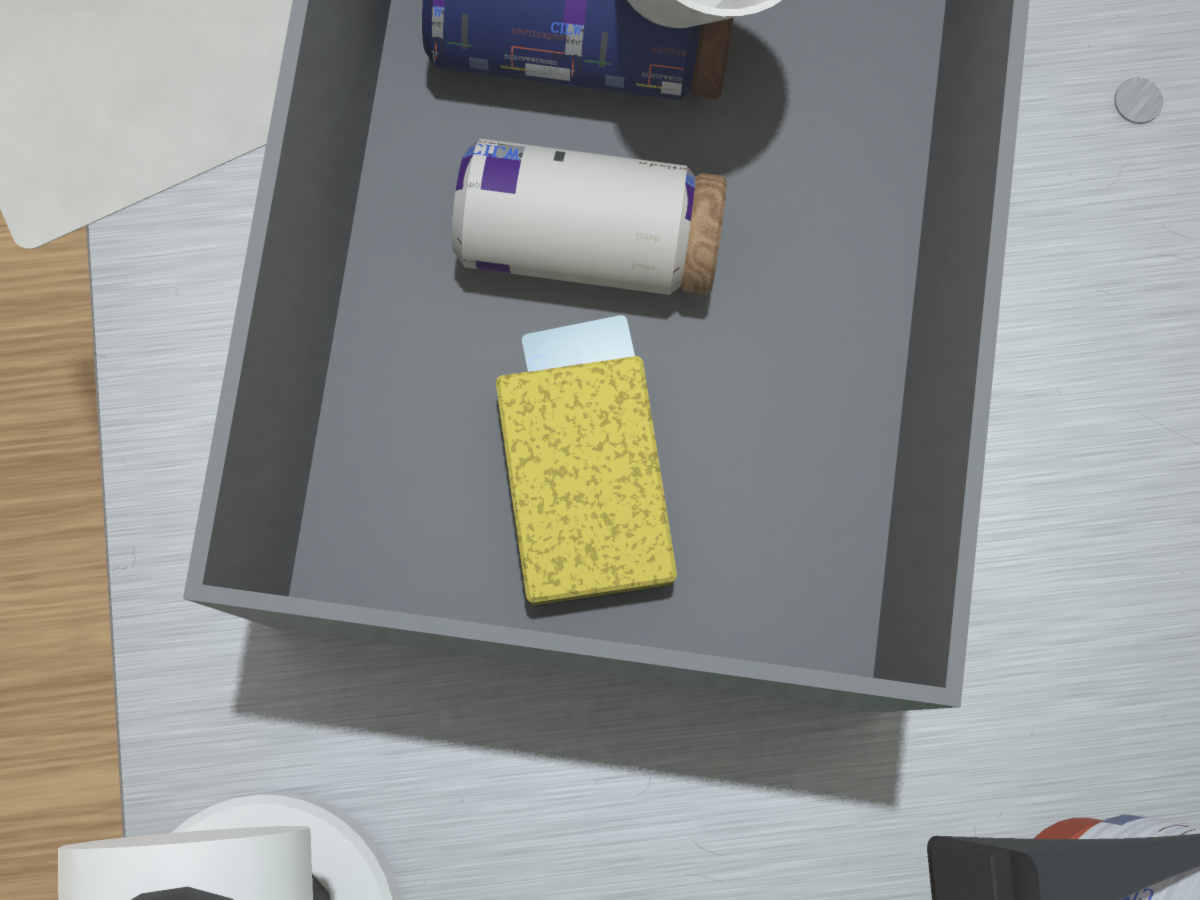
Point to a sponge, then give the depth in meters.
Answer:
(585, 481), 0.761 meters

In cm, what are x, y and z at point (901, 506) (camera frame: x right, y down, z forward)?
(14.4, 2.7, 76.0)

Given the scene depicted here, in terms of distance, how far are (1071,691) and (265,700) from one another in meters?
0.39

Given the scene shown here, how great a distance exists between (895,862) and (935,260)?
28.8cm

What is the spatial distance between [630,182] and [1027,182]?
217 millimetres

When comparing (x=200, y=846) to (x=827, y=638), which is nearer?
(x=200, y=846)

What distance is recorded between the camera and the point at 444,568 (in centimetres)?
78.3

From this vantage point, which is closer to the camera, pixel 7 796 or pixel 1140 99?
pixel 1140 99

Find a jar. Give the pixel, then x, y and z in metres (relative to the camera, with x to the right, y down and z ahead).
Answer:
(587, 218), at (-0.006, -0.109, 0.750)

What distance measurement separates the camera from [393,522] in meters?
0.79

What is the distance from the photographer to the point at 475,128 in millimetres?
822

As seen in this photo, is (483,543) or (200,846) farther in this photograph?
(483,543)

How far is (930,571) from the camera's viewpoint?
26.30 inches

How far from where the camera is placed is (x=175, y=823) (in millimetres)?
765

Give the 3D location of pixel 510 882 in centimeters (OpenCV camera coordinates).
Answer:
(-4.3, 20.6, 76.1)

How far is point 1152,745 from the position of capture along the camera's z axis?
773mm

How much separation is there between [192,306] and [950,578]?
40.9 centimetres

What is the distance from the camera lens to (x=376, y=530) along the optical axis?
78.6 centimetres

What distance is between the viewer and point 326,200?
29.25 inches
